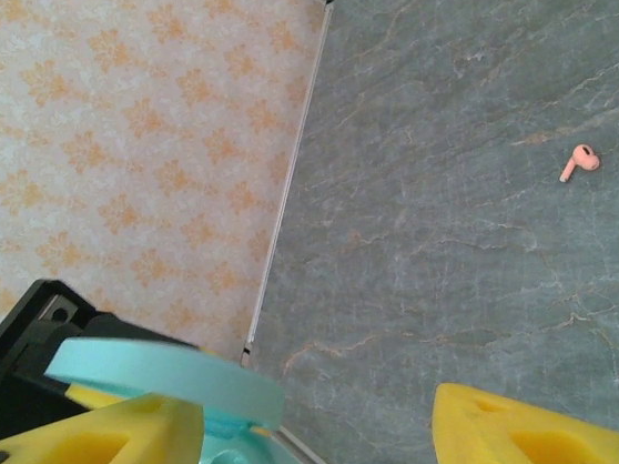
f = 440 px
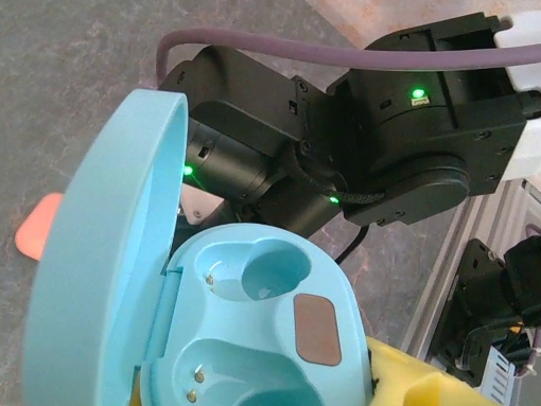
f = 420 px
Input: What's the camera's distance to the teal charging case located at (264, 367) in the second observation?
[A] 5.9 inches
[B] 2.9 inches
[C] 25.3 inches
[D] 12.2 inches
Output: B
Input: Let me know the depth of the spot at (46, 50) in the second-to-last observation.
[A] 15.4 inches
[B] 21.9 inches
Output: B
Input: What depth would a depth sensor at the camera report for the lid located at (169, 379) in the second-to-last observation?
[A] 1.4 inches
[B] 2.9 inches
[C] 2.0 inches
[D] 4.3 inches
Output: B
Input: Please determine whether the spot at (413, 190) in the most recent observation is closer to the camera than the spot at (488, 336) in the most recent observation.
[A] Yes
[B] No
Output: A
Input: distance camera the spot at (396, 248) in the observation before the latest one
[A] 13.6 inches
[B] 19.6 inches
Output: B
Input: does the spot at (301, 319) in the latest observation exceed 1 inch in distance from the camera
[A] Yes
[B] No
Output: A
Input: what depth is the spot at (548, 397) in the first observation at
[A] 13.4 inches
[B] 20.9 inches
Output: A
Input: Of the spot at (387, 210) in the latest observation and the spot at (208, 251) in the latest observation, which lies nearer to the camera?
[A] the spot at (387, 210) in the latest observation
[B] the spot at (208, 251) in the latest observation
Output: B
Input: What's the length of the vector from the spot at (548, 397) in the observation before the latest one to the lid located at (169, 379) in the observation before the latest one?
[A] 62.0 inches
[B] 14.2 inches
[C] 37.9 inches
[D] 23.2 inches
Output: B
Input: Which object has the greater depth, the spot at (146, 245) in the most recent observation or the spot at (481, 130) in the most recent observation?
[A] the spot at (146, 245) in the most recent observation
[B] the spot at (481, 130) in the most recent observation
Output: B
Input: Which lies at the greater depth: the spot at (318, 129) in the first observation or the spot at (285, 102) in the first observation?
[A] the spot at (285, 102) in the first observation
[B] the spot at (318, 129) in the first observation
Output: A
